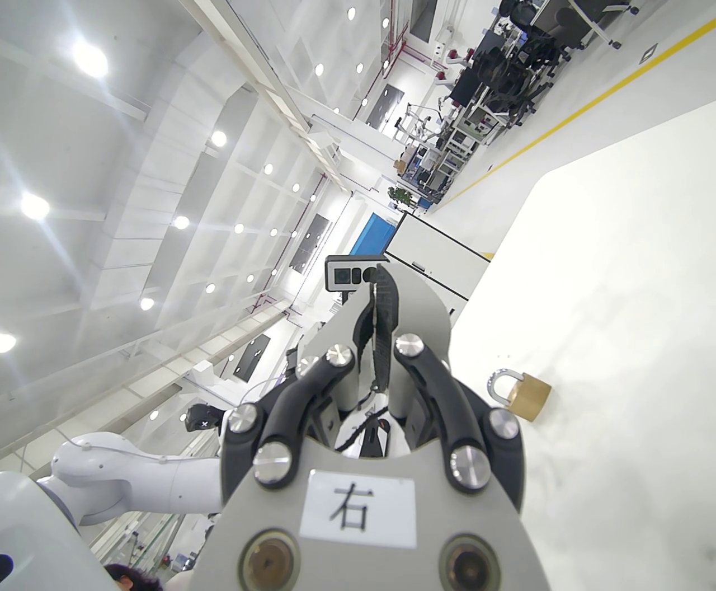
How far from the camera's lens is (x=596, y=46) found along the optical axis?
2438mm

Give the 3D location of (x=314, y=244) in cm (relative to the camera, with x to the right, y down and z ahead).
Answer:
(-111.3, -85.7, 650.9)

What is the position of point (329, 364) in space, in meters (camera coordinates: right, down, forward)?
(-0.010, 0.026, 0.082)

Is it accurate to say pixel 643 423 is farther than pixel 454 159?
No

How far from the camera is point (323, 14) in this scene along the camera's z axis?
12.470ft

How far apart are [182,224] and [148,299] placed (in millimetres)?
1231

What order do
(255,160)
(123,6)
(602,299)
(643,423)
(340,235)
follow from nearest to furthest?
1. (643,423)
2. (602,299)
3. (123,6)
4. (255,160)
5. (340,235)

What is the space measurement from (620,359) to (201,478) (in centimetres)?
54.4

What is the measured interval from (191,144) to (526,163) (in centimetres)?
387.4

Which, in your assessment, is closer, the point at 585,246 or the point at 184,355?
the point at 585,246

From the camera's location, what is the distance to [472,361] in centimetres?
44.3

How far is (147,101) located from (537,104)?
468.2 centimetres

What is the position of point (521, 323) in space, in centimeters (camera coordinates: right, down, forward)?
(22.5, 6.2, 37.0)

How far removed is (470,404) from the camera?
0.249 feet

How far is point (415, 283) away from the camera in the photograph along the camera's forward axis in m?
0.10

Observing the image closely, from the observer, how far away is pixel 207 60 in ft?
9.14

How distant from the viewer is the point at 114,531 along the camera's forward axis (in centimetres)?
320.1

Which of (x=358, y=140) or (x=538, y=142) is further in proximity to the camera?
(x=358, y=140)

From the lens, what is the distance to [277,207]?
225.58 inches

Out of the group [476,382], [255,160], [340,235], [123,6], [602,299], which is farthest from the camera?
[340,235]

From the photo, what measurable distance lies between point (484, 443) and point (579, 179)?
1.650 ft

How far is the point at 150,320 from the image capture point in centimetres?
392.2

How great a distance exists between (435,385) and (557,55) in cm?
499.6
